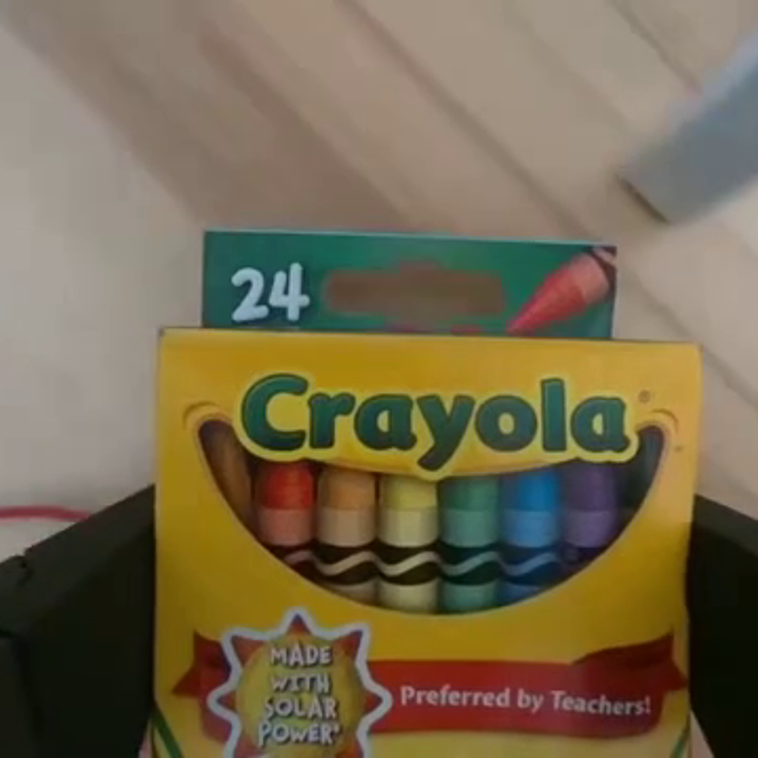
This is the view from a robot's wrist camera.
**Question:** I need to point straight at the yellow-and-green crayon box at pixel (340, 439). How much left/right, how much up/down (centimeters)?
**Answer:** 1.3 cm to the left / 2.0 cm up.

**Question:** depth of the yellow-and-green crayon box
(Unit: centimeters)
**Answer:** Around 8.3 cm.

